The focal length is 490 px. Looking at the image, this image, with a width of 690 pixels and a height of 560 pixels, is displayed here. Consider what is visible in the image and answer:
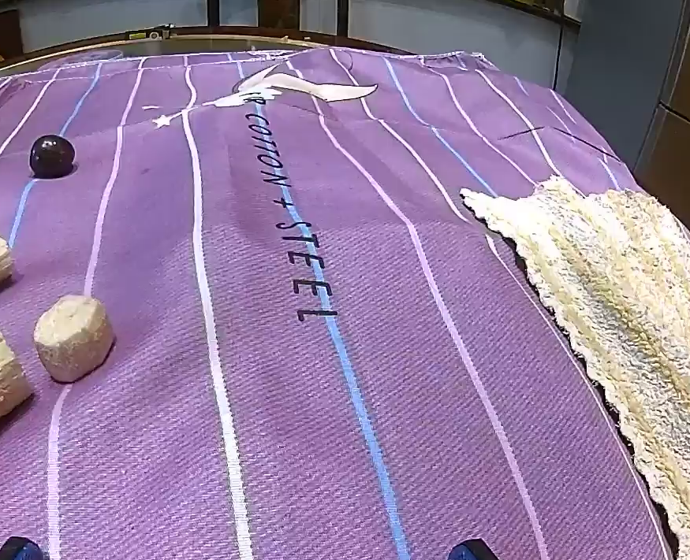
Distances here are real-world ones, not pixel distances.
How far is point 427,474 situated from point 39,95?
413mm

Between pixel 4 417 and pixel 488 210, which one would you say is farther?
pixel 488 210

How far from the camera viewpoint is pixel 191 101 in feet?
1.098

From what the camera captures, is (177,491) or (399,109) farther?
(399,109)

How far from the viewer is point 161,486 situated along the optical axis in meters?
0.106

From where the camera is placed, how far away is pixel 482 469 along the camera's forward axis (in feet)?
0.420

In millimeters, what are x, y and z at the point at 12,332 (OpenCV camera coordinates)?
(-114, 13, 139)

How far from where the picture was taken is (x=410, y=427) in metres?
0.135

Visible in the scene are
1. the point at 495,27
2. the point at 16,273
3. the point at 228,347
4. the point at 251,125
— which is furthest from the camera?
the point at 495,27

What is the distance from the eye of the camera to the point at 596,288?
192mm

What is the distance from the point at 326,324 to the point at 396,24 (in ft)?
4.935

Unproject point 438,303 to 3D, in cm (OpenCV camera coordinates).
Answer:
(3.4, 0.8, 17.8)

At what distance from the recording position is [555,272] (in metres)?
0.211

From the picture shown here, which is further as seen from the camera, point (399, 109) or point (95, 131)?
point (399, 109)

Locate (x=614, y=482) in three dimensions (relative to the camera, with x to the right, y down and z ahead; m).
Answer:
(0.091, 0.057, 0.130)

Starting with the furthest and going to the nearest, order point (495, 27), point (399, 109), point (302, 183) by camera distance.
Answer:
point (495, 27) → point (399, 109) → point (302, 183)

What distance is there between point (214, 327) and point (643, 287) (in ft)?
0.669

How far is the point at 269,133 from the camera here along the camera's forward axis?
0.872ft

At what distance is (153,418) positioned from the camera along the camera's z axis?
120 millimetres

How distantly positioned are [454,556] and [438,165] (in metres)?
0.227

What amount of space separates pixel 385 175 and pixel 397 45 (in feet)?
4.558

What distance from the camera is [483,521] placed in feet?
0.380

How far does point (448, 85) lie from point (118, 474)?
0.388 metres
